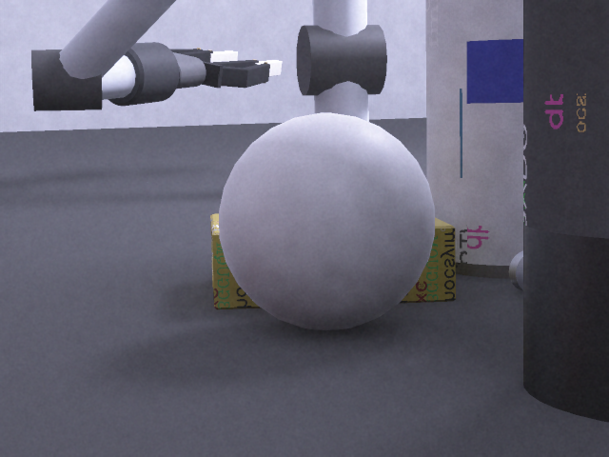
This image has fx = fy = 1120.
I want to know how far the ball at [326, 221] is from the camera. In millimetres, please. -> 313mm
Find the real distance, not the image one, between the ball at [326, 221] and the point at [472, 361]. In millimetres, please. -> 55mm
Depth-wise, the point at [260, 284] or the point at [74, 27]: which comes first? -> the point at [260, 284]
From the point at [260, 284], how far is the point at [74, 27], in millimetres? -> 3747mm
